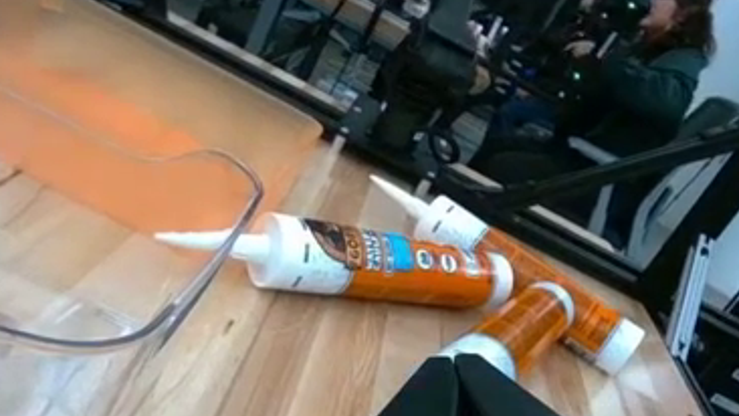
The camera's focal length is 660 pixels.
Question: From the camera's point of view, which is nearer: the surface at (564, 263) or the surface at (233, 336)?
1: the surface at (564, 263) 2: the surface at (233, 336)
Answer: 2

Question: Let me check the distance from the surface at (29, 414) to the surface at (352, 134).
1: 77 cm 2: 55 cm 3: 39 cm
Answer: 2

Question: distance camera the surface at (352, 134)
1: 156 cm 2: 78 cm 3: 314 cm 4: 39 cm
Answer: 2

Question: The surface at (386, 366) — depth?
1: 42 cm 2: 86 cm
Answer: 1

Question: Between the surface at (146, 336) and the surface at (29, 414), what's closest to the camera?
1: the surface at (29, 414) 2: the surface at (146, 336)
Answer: 1

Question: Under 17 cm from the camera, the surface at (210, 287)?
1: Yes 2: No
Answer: 2

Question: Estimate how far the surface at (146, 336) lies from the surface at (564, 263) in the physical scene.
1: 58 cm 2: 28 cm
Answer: 1

